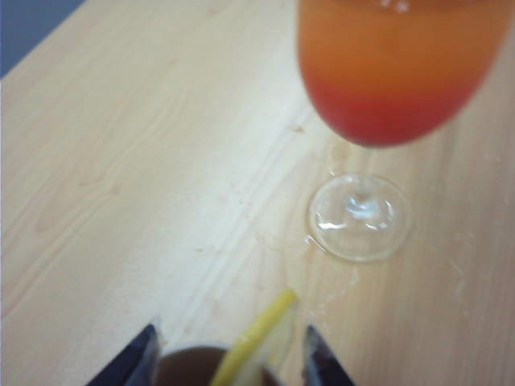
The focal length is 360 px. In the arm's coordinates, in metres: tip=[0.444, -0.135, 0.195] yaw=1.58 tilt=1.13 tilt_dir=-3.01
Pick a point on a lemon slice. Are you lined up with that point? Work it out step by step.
Lemon slice: pixel (236, 362)
Where the gripper would land if lowered straight down: (257, 362)
Gap right in the picture ≈ -0.007 m
Gap up in the picture ≈ 0.000 m
Picture right, in the arm's axes = (cos(yaw), sin(yaw)) = (cos(1.58), sin(1.58)) = (-0.009, 1.000)
Picture up, in the arm's axes = (-sin(yaw), cos(yaw)) = (-1.000, -0.009)
Move = gap right × picture right + gap up × picture up = -0.007 × (-0.009, 1.000) + 0.000 × (-1.000, -0.009) = (0.000, -0.007) m
New position = tip + move = (0.444, -0.135) + (0.000, -0.007) = (0.444, -0.142) m
Length of the move = √(0.000² + (-0.007)²) = 0.007 m
Lined up (within 0.02 m)? 0.007 < 0.02, so yes
